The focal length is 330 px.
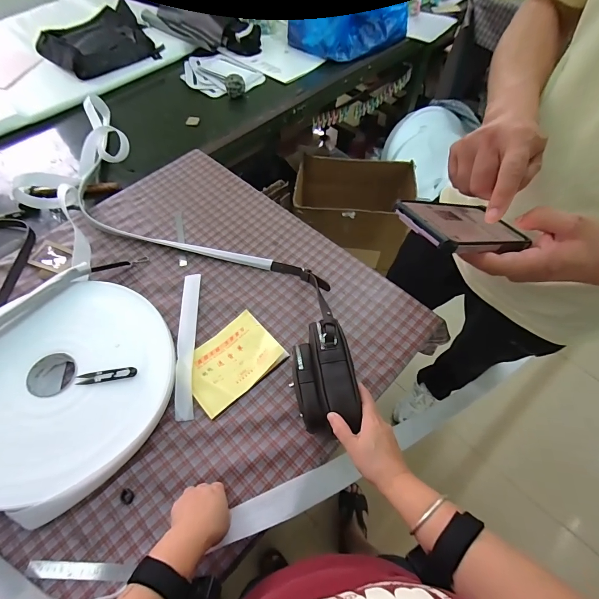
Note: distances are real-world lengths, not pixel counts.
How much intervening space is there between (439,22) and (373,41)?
48.0cm

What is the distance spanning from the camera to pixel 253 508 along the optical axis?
474 millimetres

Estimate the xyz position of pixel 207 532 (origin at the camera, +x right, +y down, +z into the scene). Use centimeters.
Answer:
(-10.9, 27.6, 36.6)

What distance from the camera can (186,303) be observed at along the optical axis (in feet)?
2.154

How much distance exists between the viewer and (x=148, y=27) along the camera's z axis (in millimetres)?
1370

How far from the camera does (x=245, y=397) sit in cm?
57.0

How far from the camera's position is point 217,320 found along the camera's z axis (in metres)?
0.660

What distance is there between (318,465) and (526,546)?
3.675 feet

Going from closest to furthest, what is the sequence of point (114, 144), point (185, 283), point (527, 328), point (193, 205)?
point (527, 328) → point (185, 283) → point (193, 205) → point (114, 144)

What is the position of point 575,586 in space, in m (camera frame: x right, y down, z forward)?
(0.882, 0.919, 1.015)

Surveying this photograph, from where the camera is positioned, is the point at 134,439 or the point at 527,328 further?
the point at 527,328

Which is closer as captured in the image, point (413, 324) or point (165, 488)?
point (165, 488)

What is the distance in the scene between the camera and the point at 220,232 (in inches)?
31.06

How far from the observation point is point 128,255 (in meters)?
0.749

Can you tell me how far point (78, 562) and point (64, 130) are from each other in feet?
4.137

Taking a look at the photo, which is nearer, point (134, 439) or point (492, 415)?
point (134, 439)

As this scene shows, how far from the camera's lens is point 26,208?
86.4cm

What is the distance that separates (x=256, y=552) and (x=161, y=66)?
1.762 meters

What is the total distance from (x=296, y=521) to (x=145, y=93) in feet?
5.188

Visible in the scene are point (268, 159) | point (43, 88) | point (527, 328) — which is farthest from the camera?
point (268, 159)

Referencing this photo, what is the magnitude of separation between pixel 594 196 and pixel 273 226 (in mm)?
572

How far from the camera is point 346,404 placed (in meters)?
0.440

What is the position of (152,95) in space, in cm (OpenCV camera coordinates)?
(-53.1, -73.1, 120.5)
